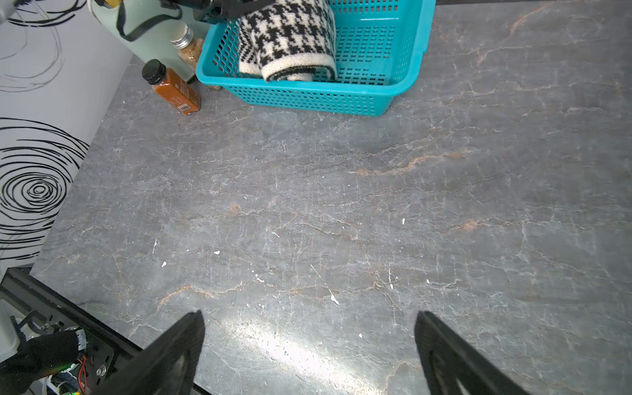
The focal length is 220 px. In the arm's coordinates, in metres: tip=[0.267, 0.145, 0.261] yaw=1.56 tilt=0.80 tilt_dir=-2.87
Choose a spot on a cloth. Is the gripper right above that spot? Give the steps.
Cloth: at (288, 32)
Where the gripper would land: (357, 284)
Offset right in the picture ≈ -0.069 m
Offset up in the picture ≈ 0.318 m
Picture right, in the arm's axes = (cos(yaw), sin(yaw)) = (cos(1.56), sin(1.56)) = (0.011, 1.000)
Picture up, in the arm's axes = (-sin(yaw), cos(yaw)) = (-1.000, 0.011)
Move = offset right × picture right + offset up × picture up = -0.069 × (0.011, 1.000) + 0.318 × (-1.000, 0.011) = (-0.319, -0.066) m
New position = tip + move = (0.267, 0.145) + (-0.319, -0.066) = (-0.052, 0.079) m
Distance to move = √((-0.319)² + (-0.066)²) = 0.326 m
Lined up (within 0.02 m)? 0.326 ≥ 0.02, so no
